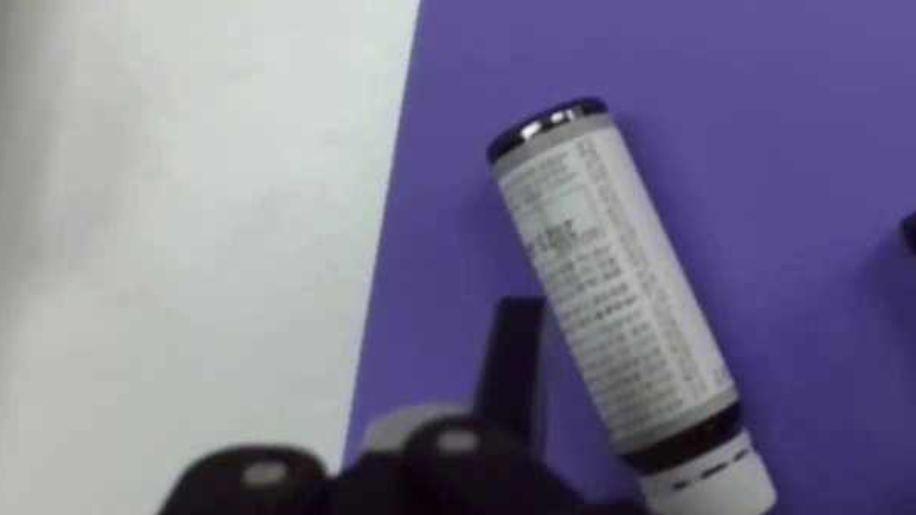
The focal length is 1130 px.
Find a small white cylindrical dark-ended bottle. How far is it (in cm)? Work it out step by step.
Location: (564, 169)
Edge pixels: (571, 351), (691, 296)
Size in the image = √((691 − 571)² + (351 − 296)²) = 132 px
True size ≈ 2.3 cm
Depth = focal length × true size / size in the image = 1130 × 2.3 / 132 = 19.7 cm
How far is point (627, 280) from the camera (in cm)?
19.1
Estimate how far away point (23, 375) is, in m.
0.231
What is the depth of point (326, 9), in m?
0.225
